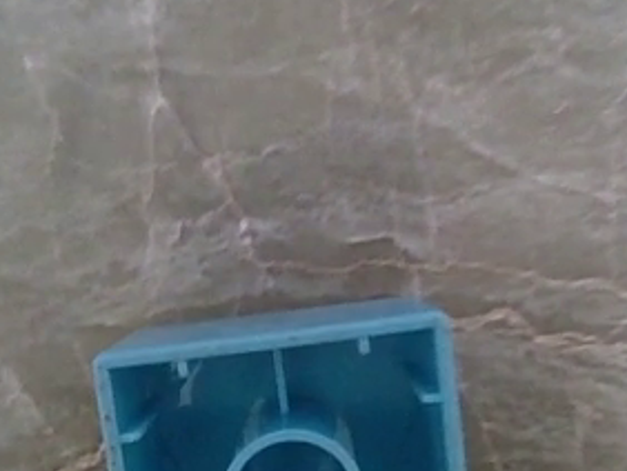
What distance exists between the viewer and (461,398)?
0.331 ft

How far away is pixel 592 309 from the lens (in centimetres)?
10.1

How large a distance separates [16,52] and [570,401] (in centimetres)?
7.5

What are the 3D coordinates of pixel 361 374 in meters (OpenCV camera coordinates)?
(0.005, 0.014, 0.088)

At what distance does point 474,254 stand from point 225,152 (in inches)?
1.22

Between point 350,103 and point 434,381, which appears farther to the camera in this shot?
point 350,103

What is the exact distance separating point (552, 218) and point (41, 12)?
6.2cm

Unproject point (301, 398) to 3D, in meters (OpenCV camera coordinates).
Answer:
(-0.001, 0.017, 0.088)

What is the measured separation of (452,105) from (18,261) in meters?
0.05

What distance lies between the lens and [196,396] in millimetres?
89

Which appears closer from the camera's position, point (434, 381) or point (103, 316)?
point (434, 381)

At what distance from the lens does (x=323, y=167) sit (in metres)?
0.10

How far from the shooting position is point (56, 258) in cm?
10.0

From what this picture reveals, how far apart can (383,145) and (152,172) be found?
26 mm

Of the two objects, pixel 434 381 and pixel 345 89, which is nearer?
pixel 434 381

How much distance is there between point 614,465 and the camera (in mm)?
101

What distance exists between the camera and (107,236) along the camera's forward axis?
0.329 ft

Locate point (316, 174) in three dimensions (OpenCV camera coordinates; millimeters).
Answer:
(0, -7, 101)

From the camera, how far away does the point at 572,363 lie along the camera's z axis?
10.1 centimetres

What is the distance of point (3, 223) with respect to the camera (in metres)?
0.10

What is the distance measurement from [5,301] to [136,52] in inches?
1.25
